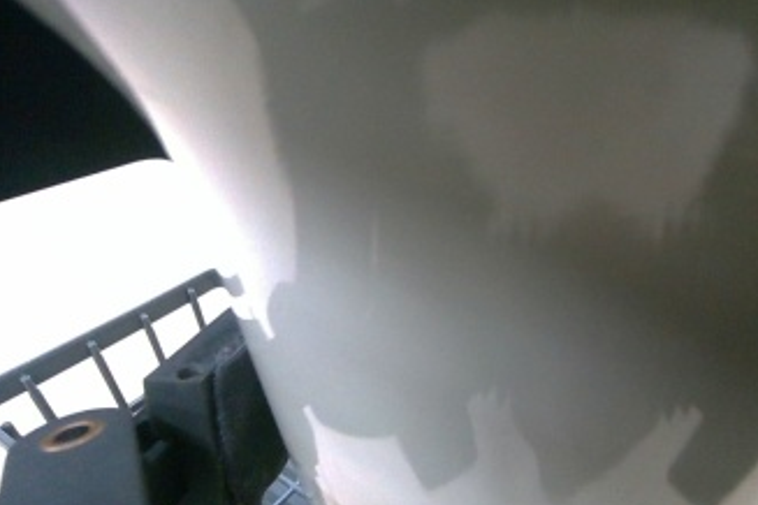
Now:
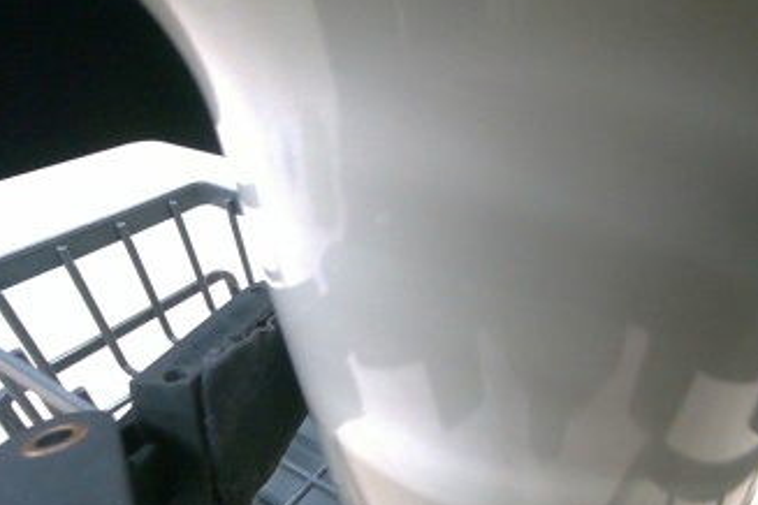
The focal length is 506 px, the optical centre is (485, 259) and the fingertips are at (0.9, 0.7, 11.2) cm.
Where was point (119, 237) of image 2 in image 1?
[141, 326]
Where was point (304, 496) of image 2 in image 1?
out of view
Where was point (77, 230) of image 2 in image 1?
[106, 325]
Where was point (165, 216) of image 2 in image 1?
[183, 302]
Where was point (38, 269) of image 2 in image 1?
[68, 364]
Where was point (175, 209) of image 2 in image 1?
[192, 295]
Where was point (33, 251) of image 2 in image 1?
[66, 349]
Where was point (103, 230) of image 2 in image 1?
[129, 322]
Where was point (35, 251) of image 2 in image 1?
[68, 348]
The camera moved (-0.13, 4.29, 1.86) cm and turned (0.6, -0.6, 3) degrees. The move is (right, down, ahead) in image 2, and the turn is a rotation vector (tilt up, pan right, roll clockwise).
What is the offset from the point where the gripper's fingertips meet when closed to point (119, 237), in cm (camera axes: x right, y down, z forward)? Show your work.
In image 1: (141, 326)
Lens distortion: small
Without the rotation = (141, 326) rotated by (-0.6, 0.6, -3) degrees = (152, 349)
Shift in y = 349 - 237 = 112 px
Pixels from centre = 349 - 259 = 90 px
Depth = (focal length * move down - pixels from centre * move ahead) / shift = (506 * 4.29 - 90 * 1.86) / 112 = (2170.74 - 167.4) / 112 = 2003.34 / 112 = 17.9 cm
Right of the camera ≈ -13.1 cm
Down from the camera ≈ -0.8 cm
Offset = (right, down, depth) - fingertips = (-13.1, -0.8, 17.9) - (0.9, 0.7, 11.2) = (-14.0, -1.5, 6.7) cm
Between the fingers? no
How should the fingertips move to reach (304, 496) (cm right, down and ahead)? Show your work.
In image 1: out of view, so can't triangulate
Estimated depth ≈ 17.6 cm
Right of the camera ≈ -6.4 cm
Down from the camera ≈ 8.4 cm
Offset = (right, down, depth) - fingertips = (-6.4, 8.4, 17.6) - (0.9, 0.7, 11.2) = (-7.3, 7.7, 6.4) cm
Between the fingers? no
